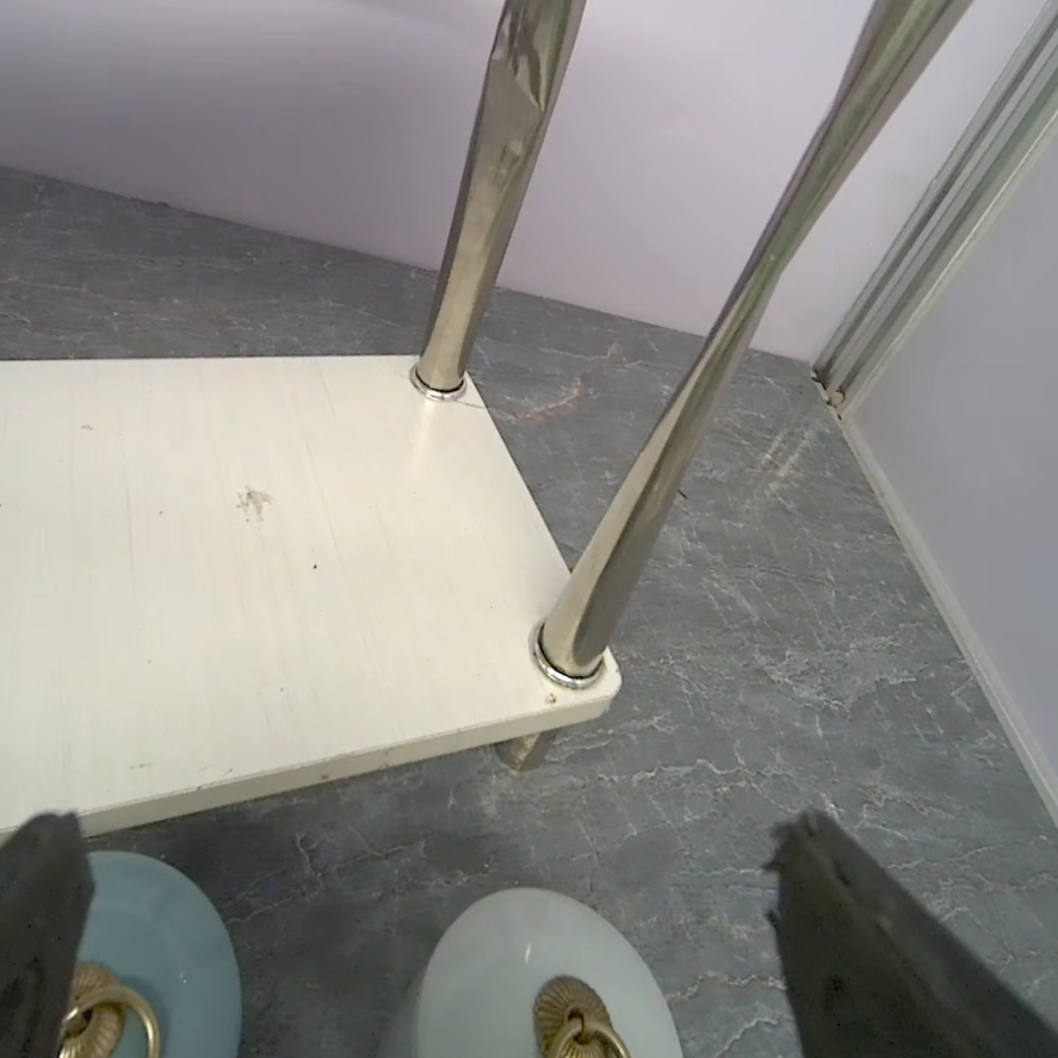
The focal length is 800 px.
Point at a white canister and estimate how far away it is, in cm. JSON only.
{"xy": [537, 984], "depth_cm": 21.7}
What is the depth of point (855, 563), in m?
0.53
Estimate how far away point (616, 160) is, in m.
0.61
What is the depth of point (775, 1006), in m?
0.31
